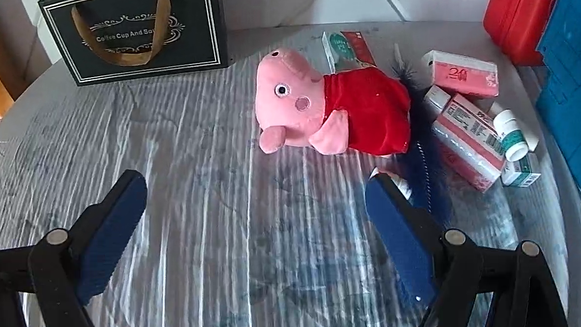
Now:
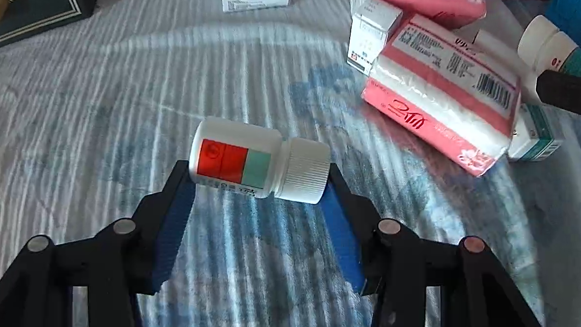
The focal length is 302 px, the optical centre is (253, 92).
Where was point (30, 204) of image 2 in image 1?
[213, 204]
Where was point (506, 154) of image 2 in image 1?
[500, 180]
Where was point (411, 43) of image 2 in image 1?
[453, 114]
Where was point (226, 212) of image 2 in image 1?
[351, 206]
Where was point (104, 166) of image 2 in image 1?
[271, 179]
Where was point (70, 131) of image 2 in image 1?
[239, 155]
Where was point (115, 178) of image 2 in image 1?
[280, 187]
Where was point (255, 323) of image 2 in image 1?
[371, 265]
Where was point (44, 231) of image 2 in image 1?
[229, 221]
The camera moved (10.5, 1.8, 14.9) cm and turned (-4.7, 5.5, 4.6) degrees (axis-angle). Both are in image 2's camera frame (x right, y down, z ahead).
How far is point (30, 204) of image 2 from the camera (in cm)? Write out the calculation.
Match in image 1: (213, 204)
Lens distortion: too large to triangulate
Estimated depth ≈ 17.3 cm
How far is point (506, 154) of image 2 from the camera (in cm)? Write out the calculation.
Match in image 1: (500, 180)
Lens distortion: too large to triangulate
Estimated depth ≈ 17.8 cm
